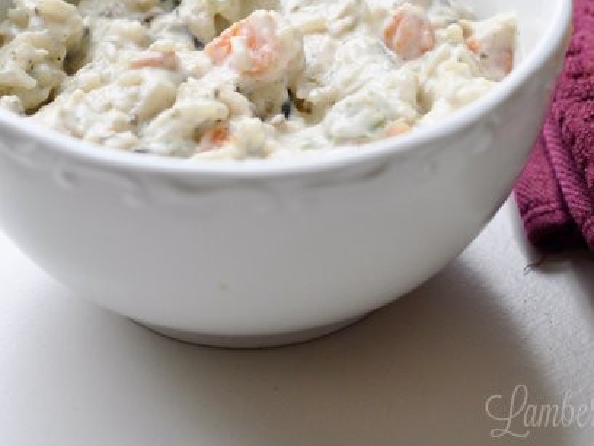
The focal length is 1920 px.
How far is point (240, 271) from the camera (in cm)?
41.9
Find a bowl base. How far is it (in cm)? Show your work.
Location: (251, 340)
Edges: (137, 322), (364, 314)
Apparent size = √((364 − 137)² + (322 − 314)²) = 227 px
True size ≈ 5.4 cm
Depth = focal length × true size ÷ apparent size = 1920 × 5.4 ÷ 227 = 45.7 cm
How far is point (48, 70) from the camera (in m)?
0.472
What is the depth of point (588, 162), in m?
0.486
